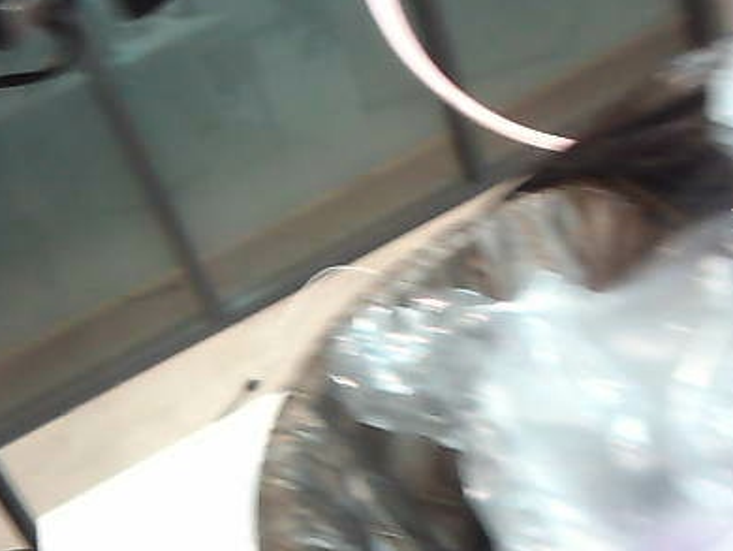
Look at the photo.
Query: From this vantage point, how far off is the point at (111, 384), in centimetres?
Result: 281
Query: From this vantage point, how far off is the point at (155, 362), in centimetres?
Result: 286
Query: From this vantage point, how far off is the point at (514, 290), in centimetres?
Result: 28
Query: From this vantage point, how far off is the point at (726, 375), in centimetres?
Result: 15
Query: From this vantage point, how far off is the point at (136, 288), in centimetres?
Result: 284
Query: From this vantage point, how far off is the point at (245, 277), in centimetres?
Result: 299
